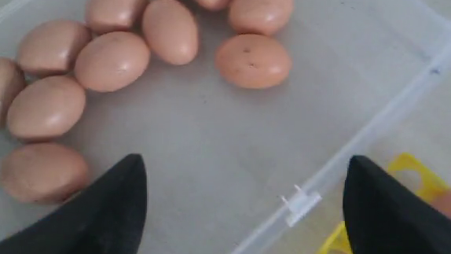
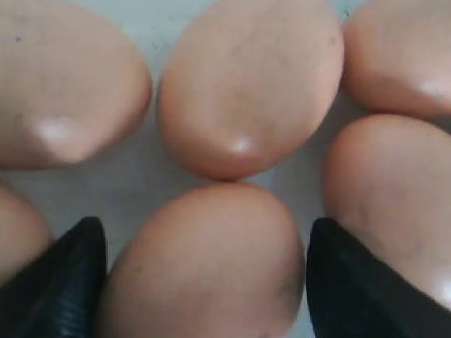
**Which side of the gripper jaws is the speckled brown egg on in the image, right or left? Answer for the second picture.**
Right

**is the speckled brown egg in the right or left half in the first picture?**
Left

